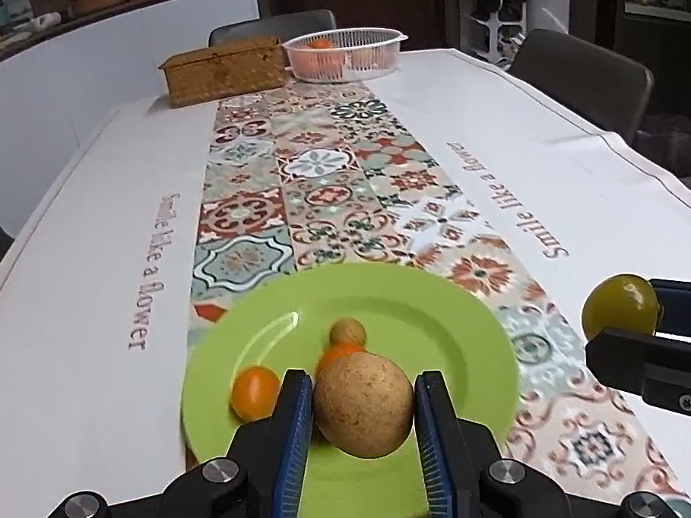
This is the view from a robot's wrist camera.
How wide must the gripper open to fit around the small tan fruit at pixel (361, 395)? Report lengths in m.
Answer: 0.025
The small tan fruit at pixel (361, 395) is how far from the camera? Report lengths in m.
Answer: 0.114
Where along the depth axis is the wicker box, counting from the camera? Report lengths in m.
Answer: 0.874
What's the distance to the green plate from the camera position? Report lengths in m.
Answer: 0.338
